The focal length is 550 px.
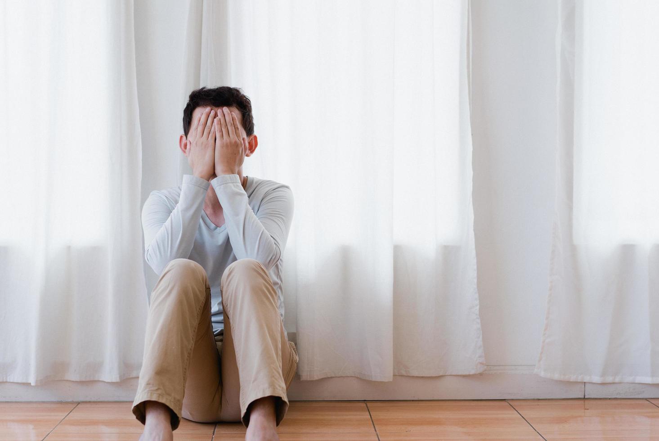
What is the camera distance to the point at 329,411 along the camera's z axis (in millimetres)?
1853

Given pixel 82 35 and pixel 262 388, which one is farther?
pixel 82 35

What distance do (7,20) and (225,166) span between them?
3.27ft

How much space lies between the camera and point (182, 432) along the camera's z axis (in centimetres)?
163

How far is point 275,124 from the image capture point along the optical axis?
191 centimetres

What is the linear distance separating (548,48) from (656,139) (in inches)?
19.8

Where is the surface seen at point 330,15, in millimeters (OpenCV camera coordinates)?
(5, -715, 1902)

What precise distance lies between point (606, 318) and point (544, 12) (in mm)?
1134

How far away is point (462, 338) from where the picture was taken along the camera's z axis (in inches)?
77.1

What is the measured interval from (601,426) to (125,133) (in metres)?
1.85

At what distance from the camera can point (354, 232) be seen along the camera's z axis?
6.33 ft

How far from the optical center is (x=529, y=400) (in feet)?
6.60

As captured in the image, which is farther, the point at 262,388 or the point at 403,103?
the point at 403,103

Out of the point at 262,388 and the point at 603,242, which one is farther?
the point at 603,242

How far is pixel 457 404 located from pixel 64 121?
5.60ft

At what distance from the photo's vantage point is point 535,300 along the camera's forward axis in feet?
6.65

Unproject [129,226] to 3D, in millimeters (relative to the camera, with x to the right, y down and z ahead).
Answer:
(-703, 21, 1919)

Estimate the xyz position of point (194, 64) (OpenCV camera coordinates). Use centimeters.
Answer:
(-47, -54, 191)

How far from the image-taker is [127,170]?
1.90 meters

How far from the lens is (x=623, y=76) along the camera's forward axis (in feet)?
6.38

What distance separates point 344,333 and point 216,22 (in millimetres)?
1187
